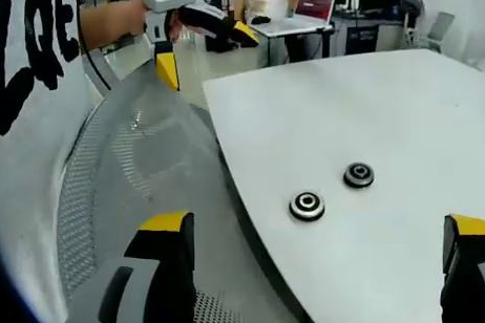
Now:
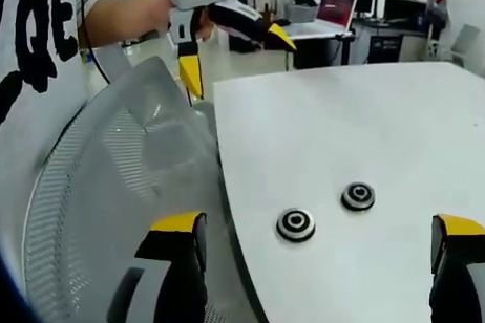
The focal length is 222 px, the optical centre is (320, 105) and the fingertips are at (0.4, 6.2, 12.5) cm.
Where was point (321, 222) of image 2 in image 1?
[329, 201]
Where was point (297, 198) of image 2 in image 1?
[302, 181]
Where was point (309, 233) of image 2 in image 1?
[320, 212]
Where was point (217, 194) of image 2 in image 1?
[221, 188]
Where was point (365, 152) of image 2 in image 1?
[359, 136]
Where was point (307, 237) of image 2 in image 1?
[318, 216]
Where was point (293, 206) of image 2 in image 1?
[303, 188]
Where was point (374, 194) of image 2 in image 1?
[373, 172]
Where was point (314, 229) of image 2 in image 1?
[324, 208]
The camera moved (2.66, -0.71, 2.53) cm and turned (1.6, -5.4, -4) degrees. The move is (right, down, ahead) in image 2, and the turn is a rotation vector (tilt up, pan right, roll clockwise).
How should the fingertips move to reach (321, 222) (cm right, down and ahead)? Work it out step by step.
Match in image 1: (329, 201)
Lens distortion: large, but it has little effect on this depth
Without the rotation = (329, 201) rotated by (-1.6, 5.4, 4) degrees = (343, 210)
Shift in x = 343 − 321 = 22 px
Pixels from centre = 343 − 320 = 23 px
Depth = (focal length × move right − pixels from centre × move ahead) / shift = (222 × 2.66 − 23 × 2.53) / 22 = (590.52 − 58.19) / 22 = 532.33 / 22 = 24.2 cm
Right of the camera ≈ 0.2 cm
Down from the camera ≈ 14.2 cm
Offset = (right, down, depth) − fingertips = (0.2, 14.2, 24.2) − (0.4, 6.2, 12.5) = (-0.2, 8.0, 11.7) cm
Between the fingers? no
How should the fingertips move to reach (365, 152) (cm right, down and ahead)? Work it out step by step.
Match in image 1: (359, 136)
Lens distortion: too large to triangulate
Estimated depth ≈ 37.6 cm
Right of the camera ≈ 7.9 cm
Down from the camera ≈ 8.2 cm
Offset = (right, down, depth) − fingertips = (7.9, 8.2, 37.6) − (0.4, 6.2, 12.5) = (7.5, 2.0, 25.1) cm
Between the fingers? no
